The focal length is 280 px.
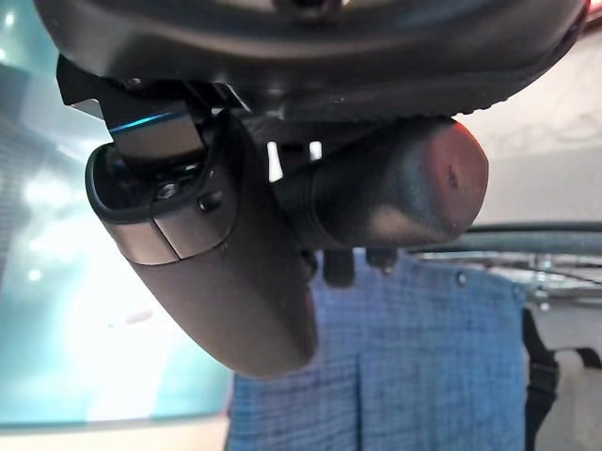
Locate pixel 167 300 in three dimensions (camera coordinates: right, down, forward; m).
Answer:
(-0.032, 0.016, 0.069)

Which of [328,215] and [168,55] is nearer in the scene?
[168,55]

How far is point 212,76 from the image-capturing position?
0.152ft

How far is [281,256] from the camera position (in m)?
0.077

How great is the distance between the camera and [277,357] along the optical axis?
8.8cm

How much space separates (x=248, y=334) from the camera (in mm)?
79

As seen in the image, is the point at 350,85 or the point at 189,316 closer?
the point at 350,85

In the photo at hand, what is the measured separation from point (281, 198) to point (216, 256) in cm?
3.9

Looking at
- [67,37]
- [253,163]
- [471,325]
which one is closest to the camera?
[67,37]

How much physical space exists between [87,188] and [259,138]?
5.2 centimetres

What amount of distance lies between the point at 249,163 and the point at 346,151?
1.19 inches

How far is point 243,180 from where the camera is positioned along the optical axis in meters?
0.063

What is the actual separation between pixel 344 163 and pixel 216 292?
0.049 metres

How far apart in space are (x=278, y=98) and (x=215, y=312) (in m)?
0.052

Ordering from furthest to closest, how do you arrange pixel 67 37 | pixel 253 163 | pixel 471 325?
pixel 471 325 → pixel 253 163 → pixel 67 37

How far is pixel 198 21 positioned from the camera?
0.038 meters

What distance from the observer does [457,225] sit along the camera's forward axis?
74mm

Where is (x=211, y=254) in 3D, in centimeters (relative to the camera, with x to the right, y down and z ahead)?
(-1.9, 0.4, 6.1)

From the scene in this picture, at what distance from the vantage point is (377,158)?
73mm

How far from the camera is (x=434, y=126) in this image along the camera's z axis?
6.8cm

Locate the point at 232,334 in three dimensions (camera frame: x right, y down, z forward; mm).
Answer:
(-19, 28, 78)

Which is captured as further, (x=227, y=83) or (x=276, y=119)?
(x=276, y=119)
